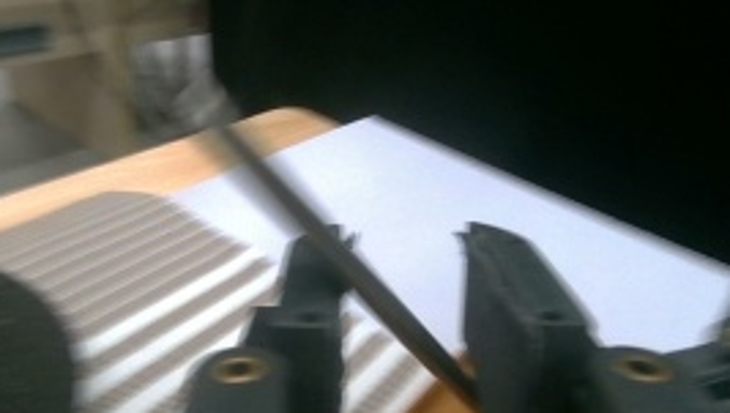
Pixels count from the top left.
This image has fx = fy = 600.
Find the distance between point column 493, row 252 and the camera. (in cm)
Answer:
That's 11.0 cm.
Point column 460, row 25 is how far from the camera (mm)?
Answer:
The camera is 1155 mm from point column 460, row 25.
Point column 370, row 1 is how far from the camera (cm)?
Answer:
About 129.7 cm.
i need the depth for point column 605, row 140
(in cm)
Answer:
Point column 605, row 140 sits about 101.8 cm away.
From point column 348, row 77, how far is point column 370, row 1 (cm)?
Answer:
18.6 cm
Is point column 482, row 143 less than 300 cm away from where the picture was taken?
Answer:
Yes.
